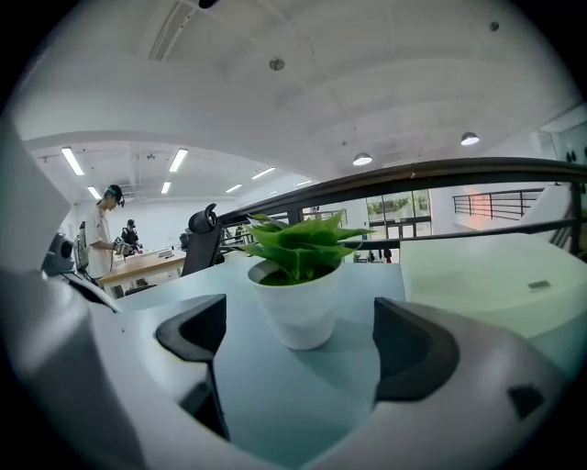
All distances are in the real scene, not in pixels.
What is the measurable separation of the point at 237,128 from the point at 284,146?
4.356ft

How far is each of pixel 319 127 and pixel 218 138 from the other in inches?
117.93

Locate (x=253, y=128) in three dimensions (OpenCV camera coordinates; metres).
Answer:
(-0.848, -2.007, 2.231)

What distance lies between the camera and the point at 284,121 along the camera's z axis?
9.540ft

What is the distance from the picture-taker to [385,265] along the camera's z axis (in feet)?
1.009

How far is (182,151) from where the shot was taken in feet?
7.587

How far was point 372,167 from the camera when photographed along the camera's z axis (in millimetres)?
5213

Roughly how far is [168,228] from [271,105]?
20.074ft

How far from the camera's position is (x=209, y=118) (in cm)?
152.3

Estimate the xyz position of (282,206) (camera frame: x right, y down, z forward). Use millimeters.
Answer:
(-65, -109, 567)

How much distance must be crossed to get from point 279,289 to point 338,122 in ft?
15.174

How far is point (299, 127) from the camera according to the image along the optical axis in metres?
3.390

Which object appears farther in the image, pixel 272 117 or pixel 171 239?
pixel 171 239

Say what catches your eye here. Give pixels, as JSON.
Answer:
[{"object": "dark curved railing", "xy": [459, 172]}]

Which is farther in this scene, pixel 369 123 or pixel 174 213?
pixel 174 213

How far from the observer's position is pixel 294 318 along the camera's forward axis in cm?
11.7

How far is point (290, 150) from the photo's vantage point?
3.219 metres

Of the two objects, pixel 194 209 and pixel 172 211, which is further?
pixel 194 209
